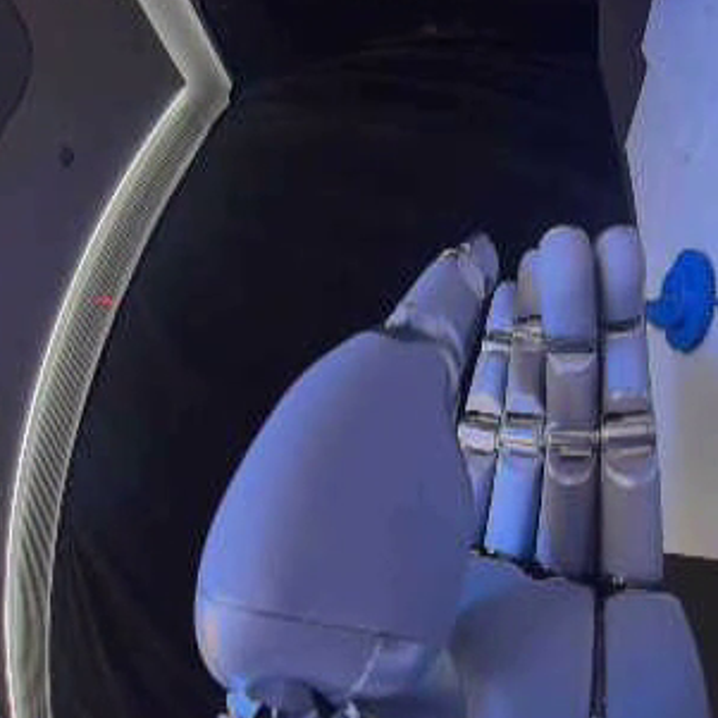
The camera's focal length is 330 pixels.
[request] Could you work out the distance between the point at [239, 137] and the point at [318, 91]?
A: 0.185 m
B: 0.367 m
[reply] B
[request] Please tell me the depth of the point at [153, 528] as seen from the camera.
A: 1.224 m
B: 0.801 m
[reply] B
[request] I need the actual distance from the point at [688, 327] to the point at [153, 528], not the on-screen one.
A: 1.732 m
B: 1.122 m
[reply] B
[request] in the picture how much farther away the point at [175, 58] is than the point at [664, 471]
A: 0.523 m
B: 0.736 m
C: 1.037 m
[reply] C
